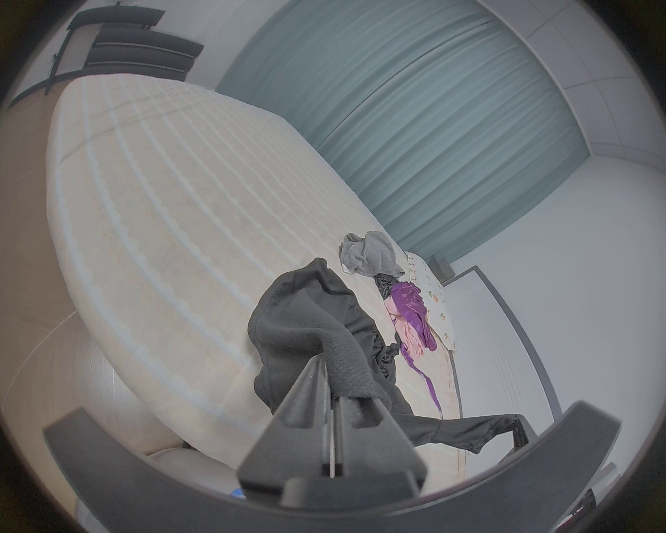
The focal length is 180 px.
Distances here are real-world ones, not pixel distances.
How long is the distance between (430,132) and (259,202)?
5.118ft

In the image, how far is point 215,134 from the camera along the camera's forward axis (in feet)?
1.36

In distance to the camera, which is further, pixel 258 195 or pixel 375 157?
pixel 375 157

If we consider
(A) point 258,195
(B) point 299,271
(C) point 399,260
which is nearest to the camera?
(B) point 299,271

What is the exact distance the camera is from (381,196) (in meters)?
1.54

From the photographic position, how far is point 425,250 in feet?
5.51

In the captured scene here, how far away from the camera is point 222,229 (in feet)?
0.96

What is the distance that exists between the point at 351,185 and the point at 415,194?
1.906ft

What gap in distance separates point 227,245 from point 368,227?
2.810 feet

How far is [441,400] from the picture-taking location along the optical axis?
54.5 centimetres

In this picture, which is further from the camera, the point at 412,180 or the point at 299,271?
the point at 412,180

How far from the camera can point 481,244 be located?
143.7 centimetres

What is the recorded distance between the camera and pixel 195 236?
0.25 m

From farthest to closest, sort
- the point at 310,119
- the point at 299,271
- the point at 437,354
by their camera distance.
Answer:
the point at 310,119 > the point at 437,354 > the point at 299,271

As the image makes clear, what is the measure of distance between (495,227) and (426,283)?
118.5 cm

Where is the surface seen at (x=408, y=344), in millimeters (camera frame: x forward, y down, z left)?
(528, 255, -248)

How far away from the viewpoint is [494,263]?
1147 millimetres

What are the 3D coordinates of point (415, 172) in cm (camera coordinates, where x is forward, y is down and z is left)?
(135.6, -80.5, -70.9)

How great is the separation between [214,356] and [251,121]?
966 mm

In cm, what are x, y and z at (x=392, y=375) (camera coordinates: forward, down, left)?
(39.5, 27.3, -14.9)

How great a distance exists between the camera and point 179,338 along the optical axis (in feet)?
0.55

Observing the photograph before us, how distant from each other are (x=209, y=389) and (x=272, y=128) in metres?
1.13

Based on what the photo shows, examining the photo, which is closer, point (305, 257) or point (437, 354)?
point (305, 257)
